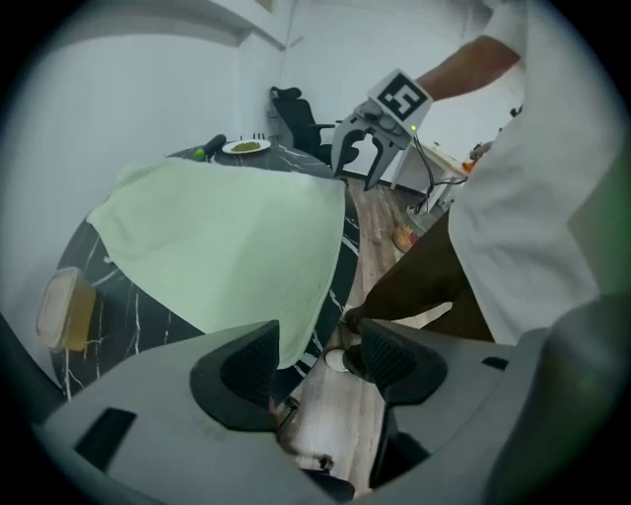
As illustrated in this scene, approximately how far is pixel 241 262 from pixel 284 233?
6.6cm

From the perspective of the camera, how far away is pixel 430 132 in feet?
3.844

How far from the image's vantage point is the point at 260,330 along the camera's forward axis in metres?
0.069

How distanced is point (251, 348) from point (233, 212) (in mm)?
199

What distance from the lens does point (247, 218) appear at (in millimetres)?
196

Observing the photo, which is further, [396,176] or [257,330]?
[396,176]

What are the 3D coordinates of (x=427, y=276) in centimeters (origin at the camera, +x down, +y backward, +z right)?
(5.5, -27.4, 23.5)

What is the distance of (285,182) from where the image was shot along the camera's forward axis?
0.881 ft

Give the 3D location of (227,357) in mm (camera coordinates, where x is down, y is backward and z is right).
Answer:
(39, -42, -33)

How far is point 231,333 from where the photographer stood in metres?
0.061

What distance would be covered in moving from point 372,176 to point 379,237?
1.114 metres

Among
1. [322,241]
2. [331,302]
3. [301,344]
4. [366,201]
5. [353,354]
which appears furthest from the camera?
[366,201]

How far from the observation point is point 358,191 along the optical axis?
1.689m

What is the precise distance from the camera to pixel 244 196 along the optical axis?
22.5 centimetres

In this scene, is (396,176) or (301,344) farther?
(396,176)

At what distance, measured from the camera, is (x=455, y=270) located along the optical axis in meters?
0.211

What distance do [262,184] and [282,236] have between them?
0.137 m

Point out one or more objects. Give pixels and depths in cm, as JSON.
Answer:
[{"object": "towel", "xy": [228, 248], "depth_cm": 16.2}]
